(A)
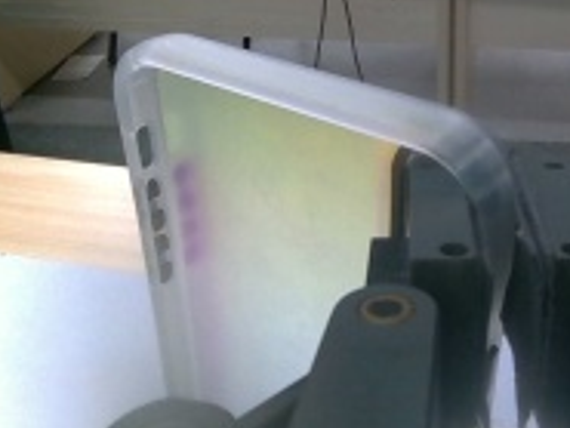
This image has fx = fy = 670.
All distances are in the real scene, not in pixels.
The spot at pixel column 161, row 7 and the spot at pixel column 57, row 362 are 133.6 cm apart.
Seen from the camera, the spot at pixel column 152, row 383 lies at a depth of 29.5 cm.
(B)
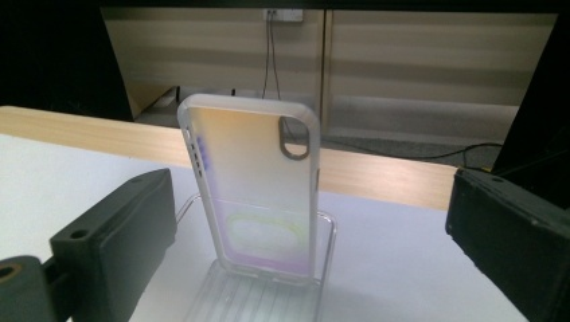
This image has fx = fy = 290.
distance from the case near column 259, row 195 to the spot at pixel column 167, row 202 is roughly 9.7 cm
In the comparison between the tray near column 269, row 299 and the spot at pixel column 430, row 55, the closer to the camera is the tray near column 269, row 299.
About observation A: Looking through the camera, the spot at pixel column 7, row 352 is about 32.0 cm away.
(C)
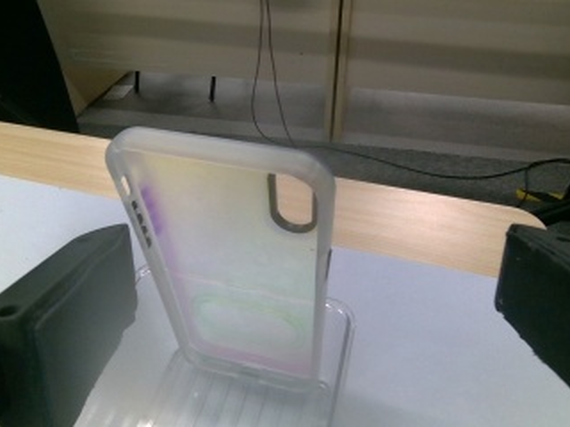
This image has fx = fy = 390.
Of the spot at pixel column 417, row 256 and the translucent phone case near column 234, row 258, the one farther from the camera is the spot at pixel column 417, row 256.
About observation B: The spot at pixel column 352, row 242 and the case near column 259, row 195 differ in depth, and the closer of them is the case near column 259, row 195.
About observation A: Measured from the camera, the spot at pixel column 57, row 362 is 31.1 cm away.
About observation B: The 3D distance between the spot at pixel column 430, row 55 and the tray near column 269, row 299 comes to 131.7 cm.
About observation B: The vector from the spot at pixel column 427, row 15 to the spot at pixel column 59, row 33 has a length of 144.4 cm.
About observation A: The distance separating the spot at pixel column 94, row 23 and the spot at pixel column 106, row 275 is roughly 139.1 cm.
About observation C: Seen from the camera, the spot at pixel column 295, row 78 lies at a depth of 139.5 cm.
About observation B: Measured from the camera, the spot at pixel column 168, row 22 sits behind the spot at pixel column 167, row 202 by 127.9 cm.
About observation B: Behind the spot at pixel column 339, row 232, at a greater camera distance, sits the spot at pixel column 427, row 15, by 88.4 cm.
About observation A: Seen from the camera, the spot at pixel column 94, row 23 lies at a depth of 161.4 cm.
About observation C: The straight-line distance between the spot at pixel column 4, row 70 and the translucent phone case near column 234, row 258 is 146.5 cm.
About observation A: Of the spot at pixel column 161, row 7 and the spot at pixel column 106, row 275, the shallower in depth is the spot at pixel column 106, row 275.
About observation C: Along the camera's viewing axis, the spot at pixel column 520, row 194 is 136.1 cm out.
